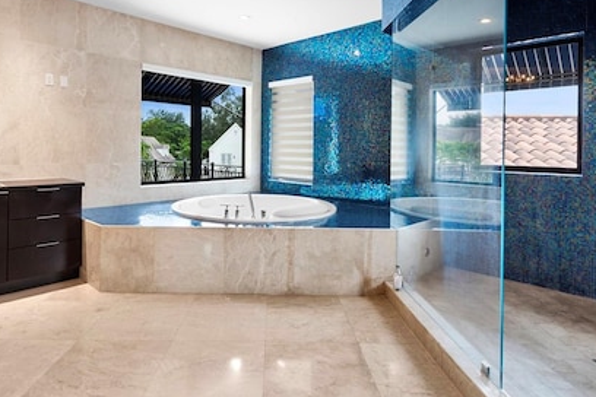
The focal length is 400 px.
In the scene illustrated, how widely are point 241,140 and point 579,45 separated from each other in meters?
4.00

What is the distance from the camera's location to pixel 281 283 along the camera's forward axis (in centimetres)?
337

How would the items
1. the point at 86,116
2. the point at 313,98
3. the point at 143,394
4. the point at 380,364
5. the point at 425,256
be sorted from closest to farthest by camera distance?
the point at 143,394 → the point at 380,364 → the point at 425,256 → the point at 86,116 → the point at 313,98

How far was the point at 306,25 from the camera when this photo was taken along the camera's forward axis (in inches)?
185

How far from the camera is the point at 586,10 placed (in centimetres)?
335

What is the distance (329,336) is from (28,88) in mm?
3489

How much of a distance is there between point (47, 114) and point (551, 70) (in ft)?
15.2

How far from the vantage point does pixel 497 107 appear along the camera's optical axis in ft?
7.12

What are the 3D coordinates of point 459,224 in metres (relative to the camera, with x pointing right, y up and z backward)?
(1.00, -0.15, -2.60)

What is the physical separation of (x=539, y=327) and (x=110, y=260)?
323cm

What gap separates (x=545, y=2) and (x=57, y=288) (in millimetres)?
4862

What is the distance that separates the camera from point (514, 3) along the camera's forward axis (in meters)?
3.64

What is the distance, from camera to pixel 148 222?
3493 millimetres

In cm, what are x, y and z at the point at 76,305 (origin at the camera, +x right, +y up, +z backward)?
(-168, -81, -301)

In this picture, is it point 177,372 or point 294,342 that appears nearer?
point 177,372

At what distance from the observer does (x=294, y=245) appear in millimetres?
3343

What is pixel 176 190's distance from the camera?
16.4 ft

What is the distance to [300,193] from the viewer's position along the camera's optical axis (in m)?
5.55

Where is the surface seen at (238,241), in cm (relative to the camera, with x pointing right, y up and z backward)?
(-50, -34, -333)

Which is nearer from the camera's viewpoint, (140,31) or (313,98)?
(140,31)

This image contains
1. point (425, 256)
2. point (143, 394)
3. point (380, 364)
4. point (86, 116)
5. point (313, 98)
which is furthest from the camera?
point (313, 98)

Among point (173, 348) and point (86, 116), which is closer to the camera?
point (173, 348)

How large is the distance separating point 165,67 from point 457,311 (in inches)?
159
